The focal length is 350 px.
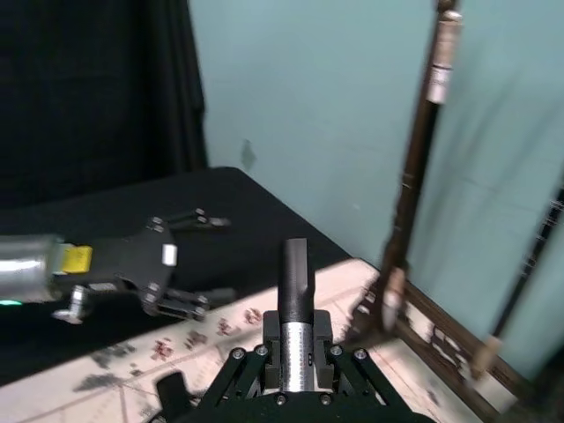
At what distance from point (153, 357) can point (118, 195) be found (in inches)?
13.97

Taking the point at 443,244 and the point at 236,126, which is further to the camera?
the point at 236,126

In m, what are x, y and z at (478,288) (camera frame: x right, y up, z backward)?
(0.202, -0.079, -0.353)

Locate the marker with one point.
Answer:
(297, 286)

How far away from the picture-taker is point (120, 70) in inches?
32.45

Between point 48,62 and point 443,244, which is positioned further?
point 48,62

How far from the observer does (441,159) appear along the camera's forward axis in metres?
0.356

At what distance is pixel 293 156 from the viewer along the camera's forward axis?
57.9cm

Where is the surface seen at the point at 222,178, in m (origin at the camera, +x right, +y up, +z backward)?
(-0.116, 0.065, -0.668)

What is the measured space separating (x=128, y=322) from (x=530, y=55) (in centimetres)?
47.9

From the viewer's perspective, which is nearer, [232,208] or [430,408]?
[430,408]

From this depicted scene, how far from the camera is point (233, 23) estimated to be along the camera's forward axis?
2.103ft

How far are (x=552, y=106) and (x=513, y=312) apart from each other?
186mm

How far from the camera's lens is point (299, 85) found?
1.690 ft

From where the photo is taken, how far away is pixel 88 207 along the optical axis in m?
0.596

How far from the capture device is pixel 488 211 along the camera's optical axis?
32.8 cm

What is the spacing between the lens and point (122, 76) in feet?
2.728

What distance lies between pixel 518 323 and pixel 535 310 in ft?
0.075
